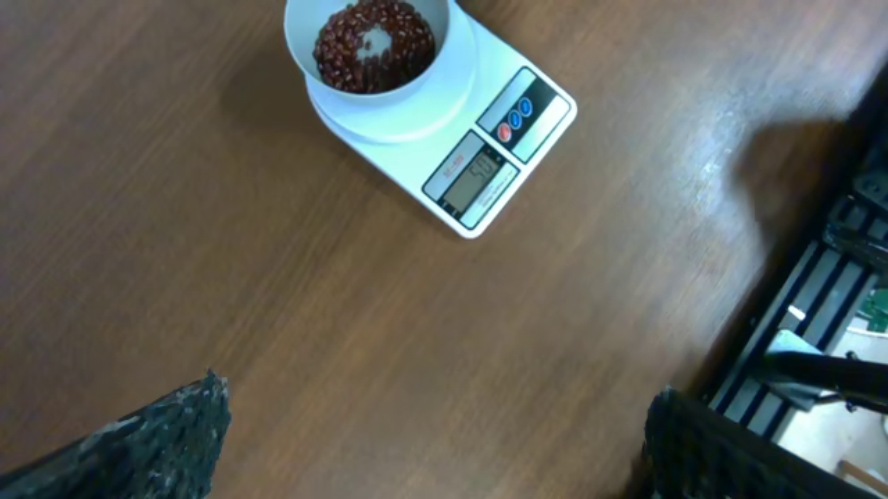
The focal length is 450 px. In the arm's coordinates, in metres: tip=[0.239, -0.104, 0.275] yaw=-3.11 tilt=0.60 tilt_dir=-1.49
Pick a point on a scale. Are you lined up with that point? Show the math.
Scale: at (441, 136)
Going straight down, the gripper lands at: (453, 337)
Offset right in the picture ≈ -0.011 m
Offset up in the picture ≈ 0.166 m
Picture right, in the arm's axes = (cos(yaw), sin(yaw)) = (cos(-3.11), sin(-3.11)) = (-1.000, -0.032)
Picture up, in the arm's axes = (-sin(yaw), cos(yaw)) = (0.032, -1.000)
Move = offset right × picture right + offset up × picture up = -0.011 × (-1.000, -0.032) + 0.166 × (0.032, -1.000) = (0.016, -0.166) m
Goal = tip + move = (0.239, -0.104) + (0.016, -0.166) = (0.255, -0.270) m
Length of the move = √(0.016² + (-0.166)²) = 0.167 m
Lined up (within 0.02 m)? 0.167 ≥ 0.02, so no
